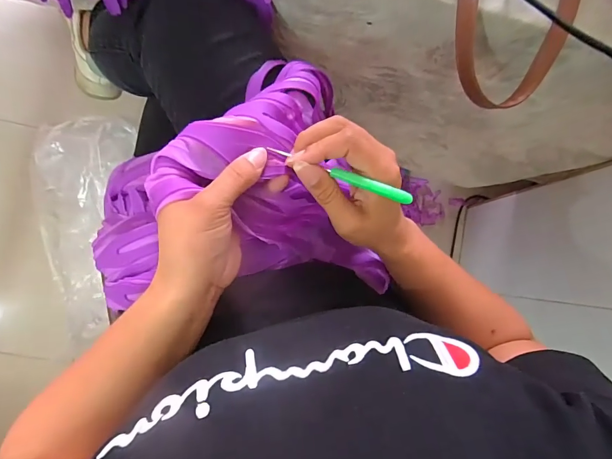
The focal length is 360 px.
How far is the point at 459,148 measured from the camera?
0.691m

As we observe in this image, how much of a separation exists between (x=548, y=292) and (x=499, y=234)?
8.38 inches

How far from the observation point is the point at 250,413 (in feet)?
0.662

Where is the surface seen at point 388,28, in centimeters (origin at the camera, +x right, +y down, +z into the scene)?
(9.5, -23.1, 40.9)

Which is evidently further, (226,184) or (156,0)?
(156,0)

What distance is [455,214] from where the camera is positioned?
1.090m

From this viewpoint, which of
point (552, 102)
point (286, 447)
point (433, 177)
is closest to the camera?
point (286, 447)

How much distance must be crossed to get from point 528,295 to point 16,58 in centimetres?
180.8

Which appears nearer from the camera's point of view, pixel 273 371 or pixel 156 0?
pixel 273 371

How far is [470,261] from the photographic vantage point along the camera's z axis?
99.0 centimetres

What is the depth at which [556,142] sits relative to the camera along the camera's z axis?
22.05 inches

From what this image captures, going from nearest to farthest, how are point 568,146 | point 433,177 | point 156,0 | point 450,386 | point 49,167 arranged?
point 450,386
point 156,0
point 568,146
point 49,167
point 433,177

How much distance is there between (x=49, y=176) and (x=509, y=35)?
82.2 centimetres

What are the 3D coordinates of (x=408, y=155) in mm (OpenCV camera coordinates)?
(225, -163, 777)

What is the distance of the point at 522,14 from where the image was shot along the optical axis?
35.8cm

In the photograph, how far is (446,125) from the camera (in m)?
0.606

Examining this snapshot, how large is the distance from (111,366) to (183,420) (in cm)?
10.0

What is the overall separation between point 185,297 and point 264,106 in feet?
0.529

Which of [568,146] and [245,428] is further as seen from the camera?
[568,146]

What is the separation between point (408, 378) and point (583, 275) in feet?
1.905

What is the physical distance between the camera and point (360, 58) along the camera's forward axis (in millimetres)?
506

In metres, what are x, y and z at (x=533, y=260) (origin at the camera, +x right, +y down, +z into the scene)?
(0.479, 0.064, 0.739)

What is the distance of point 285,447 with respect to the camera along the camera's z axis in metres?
0.185
